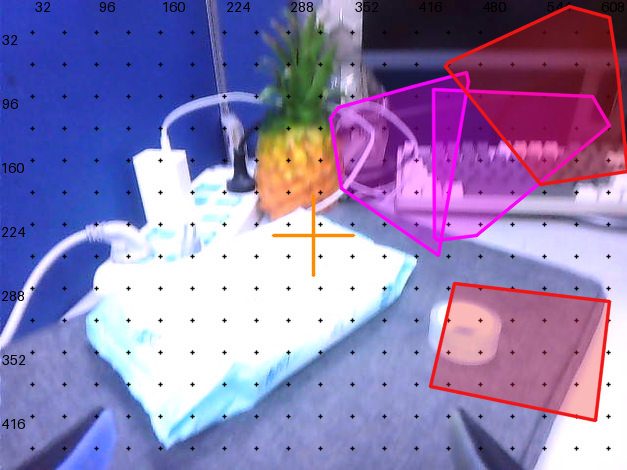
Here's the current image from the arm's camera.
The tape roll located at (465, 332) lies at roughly 30.4 centimeters from the camera.
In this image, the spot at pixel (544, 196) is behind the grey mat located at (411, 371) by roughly 21.8 centimeters.
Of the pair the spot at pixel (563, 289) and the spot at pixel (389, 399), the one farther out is the spot at pixel (563, 289).
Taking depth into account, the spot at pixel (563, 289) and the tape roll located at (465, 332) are 11.2 centimeters apart.
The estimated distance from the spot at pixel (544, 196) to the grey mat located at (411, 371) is 31.8 centimeters.
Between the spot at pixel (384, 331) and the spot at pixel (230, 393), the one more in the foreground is the spot at pixel (230, 393).
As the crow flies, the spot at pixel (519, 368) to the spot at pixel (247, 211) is 31.3 centimeters.
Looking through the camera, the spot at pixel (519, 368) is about 28.6 centimeters away.
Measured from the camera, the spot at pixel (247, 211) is 49.1 centimeters away.
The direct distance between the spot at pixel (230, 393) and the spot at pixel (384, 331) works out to 12.3 centimeters.
